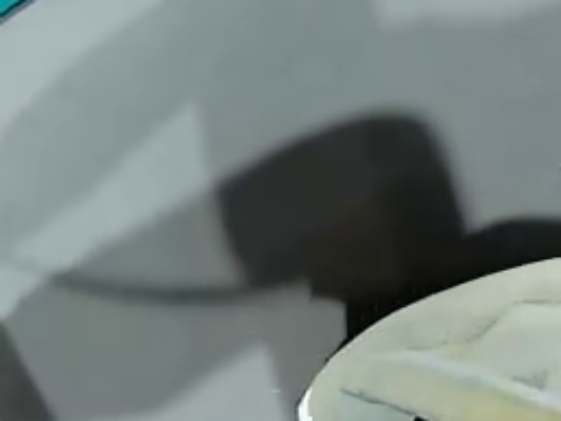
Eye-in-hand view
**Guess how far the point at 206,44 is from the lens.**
Somewhere near 0.245 meters.

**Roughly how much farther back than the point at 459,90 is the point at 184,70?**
The point at 184,70 is farther by 0.072 meters.

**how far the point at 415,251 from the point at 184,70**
Somewhere around 0.162 meters.

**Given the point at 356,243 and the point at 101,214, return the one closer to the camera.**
I'd say the point at 356,243.

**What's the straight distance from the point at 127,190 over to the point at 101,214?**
They're about 0.028 meters apart.

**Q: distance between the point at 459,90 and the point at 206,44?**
I'd say 0.139 meters.

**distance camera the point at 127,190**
0.264 meters, roughly.

